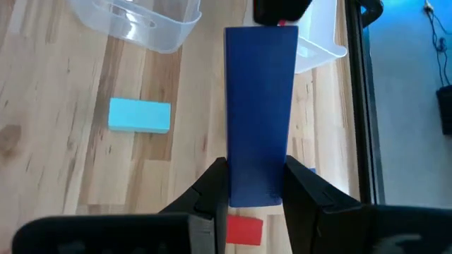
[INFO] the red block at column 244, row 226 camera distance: 27.8 centimeters
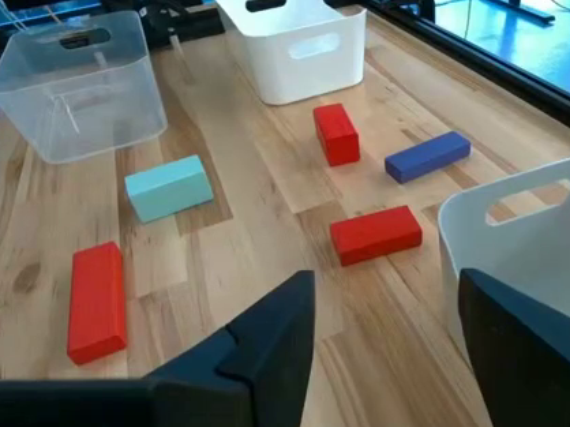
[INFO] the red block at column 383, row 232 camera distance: 31.0 centimeters
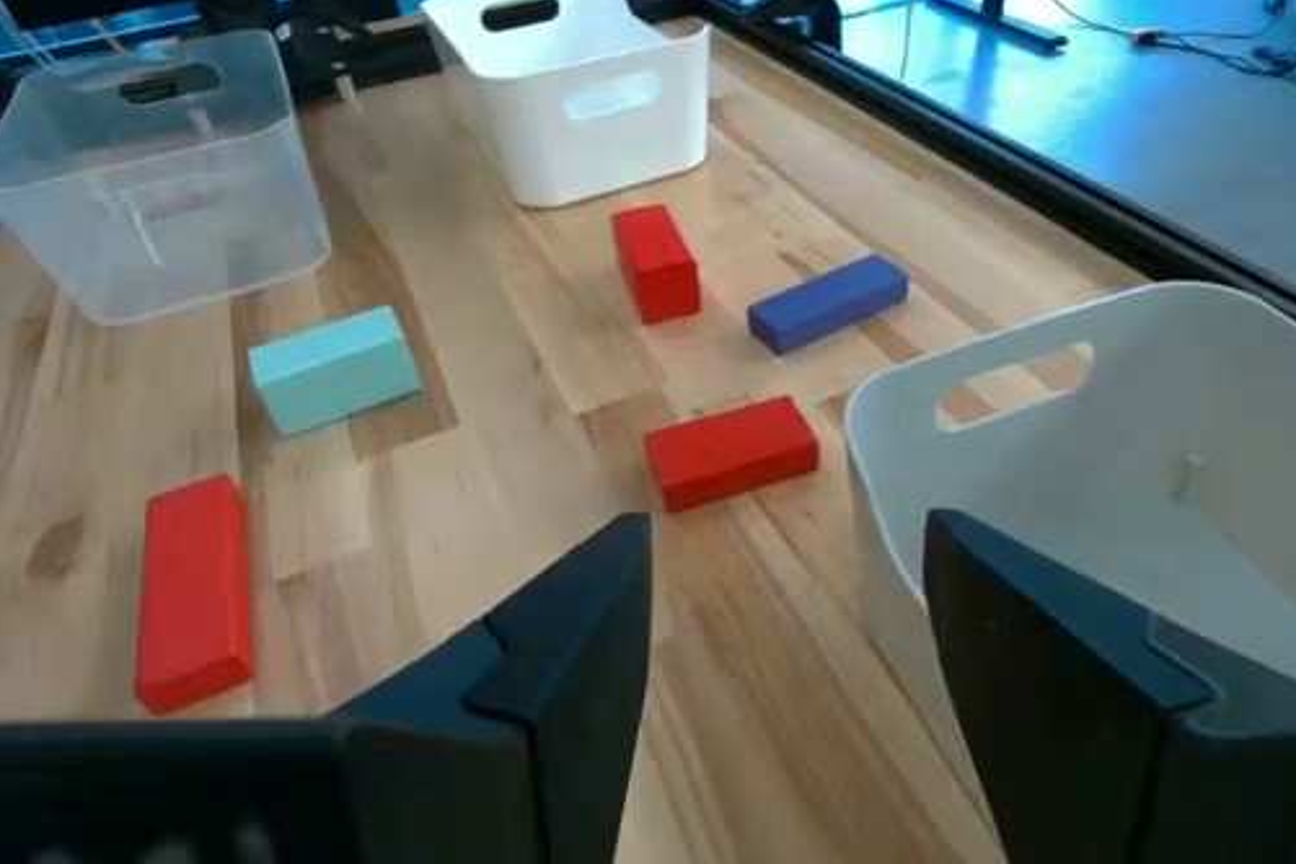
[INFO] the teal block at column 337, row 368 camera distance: 34.6 centimeters
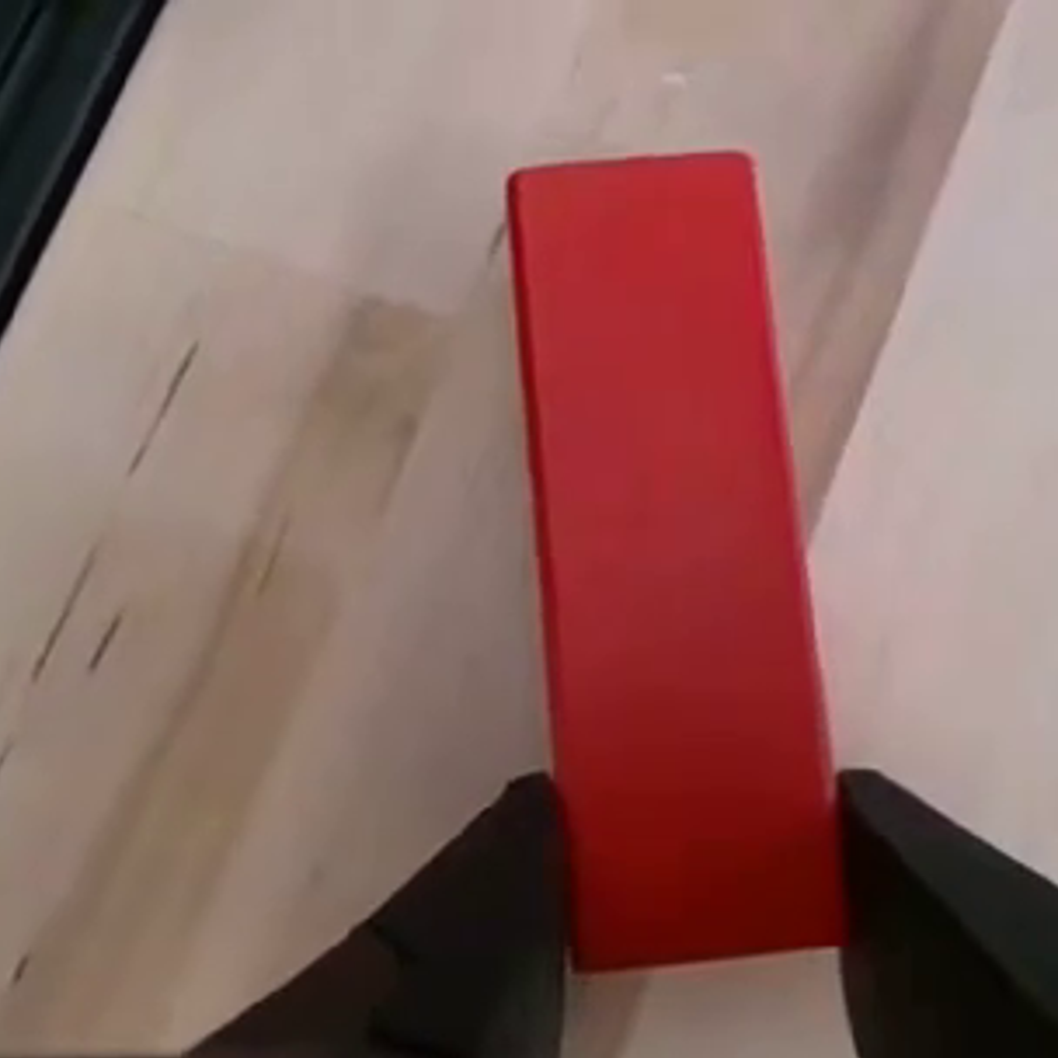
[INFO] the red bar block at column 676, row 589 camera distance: 10.2 centimeters
